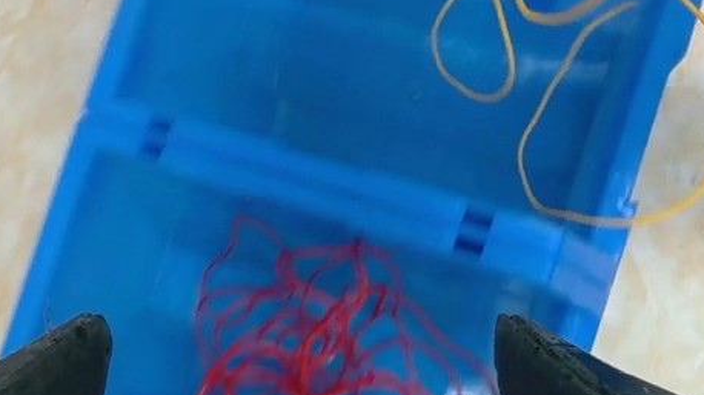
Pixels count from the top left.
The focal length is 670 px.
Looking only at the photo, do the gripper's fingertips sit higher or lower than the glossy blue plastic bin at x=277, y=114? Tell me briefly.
In the photo, the gripper's fingertips appear lower than the glossy blue plastic bin at x=277, y=114.

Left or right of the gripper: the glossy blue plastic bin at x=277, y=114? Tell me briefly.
Left, that's it.

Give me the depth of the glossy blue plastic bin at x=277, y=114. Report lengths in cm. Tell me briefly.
38.3 centimeters or so.

